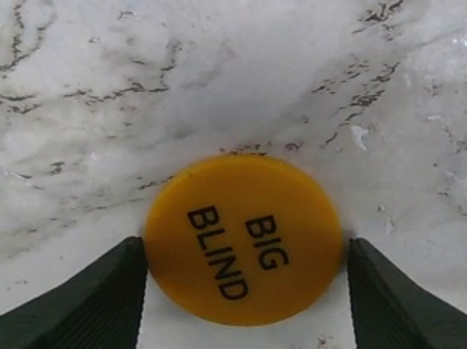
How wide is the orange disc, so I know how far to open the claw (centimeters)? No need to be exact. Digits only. 5
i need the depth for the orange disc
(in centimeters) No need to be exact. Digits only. 14
